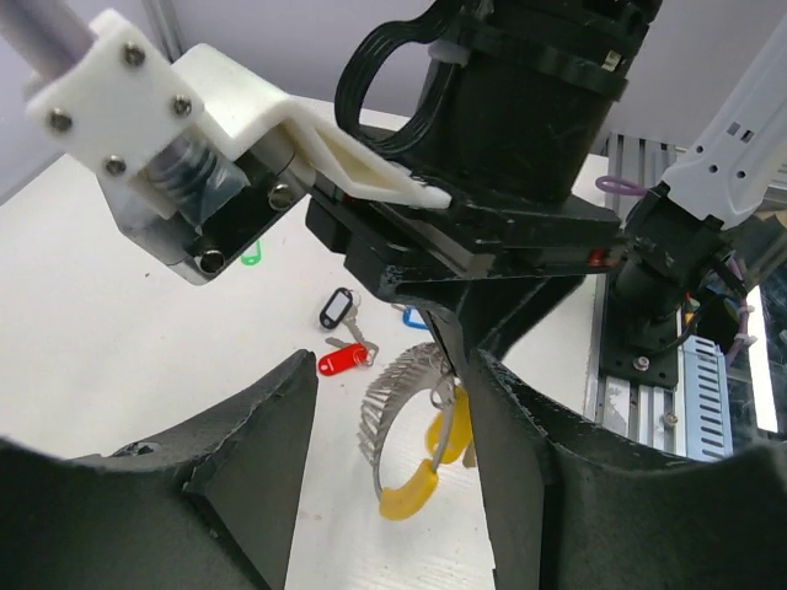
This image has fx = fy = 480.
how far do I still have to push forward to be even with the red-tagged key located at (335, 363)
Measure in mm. 162mm
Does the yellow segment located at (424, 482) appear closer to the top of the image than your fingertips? no
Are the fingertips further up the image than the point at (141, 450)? yes
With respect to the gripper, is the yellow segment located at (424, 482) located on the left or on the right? right
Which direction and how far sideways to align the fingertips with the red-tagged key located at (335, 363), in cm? 5.8cm left
